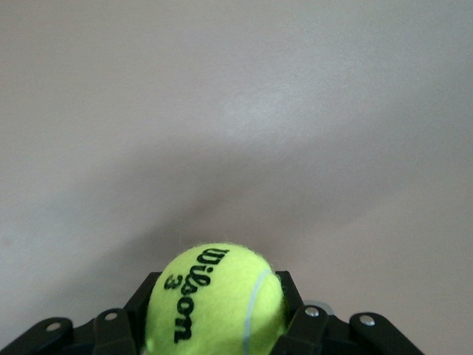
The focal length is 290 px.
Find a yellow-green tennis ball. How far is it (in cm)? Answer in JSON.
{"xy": [217, 299], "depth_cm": 11.1}
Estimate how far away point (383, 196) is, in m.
0.247
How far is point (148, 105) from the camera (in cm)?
23.1
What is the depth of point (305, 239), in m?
0.249
